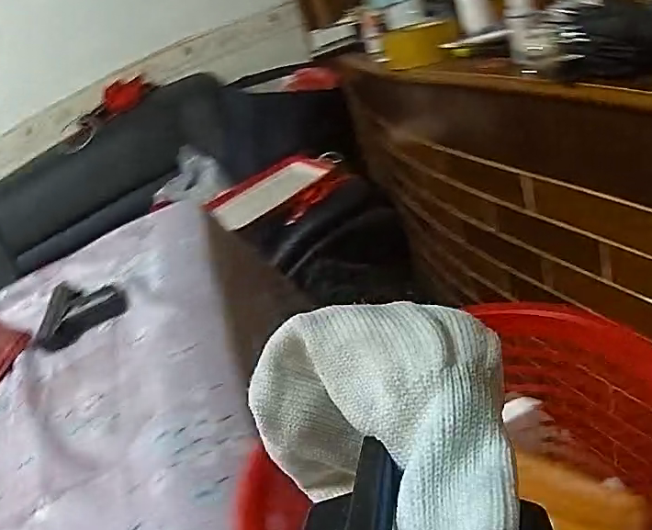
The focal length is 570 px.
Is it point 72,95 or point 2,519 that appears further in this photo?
point 72,95

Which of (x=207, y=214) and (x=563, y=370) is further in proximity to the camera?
(x=207, y=214)

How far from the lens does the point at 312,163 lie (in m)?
1.35

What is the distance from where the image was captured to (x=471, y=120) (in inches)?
25.94

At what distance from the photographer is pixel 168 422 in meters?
0.38

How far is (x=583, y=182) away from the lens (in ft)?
1.70

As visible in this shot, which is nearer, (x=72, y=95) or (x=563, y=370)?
(x=563, y=370)

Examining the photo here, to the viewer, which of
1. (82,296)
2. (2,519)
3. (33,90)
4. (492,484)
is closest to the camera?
(492,484)

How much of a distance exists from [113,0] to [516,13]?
1531 mm

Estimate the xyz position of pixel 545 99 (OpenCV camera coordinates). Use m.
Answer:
(0.209, -0.166, 0.507)

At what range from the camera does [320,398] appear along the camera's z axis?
11.7 cm

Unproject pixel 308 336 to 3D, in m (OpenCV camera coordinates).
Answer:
(-0.004, 0.015, 0.119)

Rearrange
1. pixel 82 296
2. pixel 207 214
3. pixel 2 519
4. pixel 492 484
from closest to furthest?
pixel 492 484 → pixel 2 519 → pixel 82 296 → pixel 207 214

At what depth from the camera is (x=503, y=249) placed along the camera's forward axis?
2.401ft

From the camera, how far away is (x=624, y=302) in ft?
1.77

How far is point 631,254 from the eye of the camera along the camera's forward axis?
0.50 m

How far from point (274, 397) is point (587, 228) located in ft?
1.69

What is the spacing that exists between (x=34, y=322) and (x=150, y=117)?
1.11m

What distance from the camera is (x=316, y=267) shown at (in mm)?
1169

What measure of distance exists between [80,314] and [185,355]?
0.665 ft

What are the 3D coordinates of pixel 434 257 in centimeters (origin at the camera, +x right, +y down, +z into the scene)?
(19.7, -1.4, 101.3)

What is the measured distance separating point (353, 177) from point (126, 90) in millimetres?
874

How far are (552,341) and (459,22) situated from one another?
2.069 feet
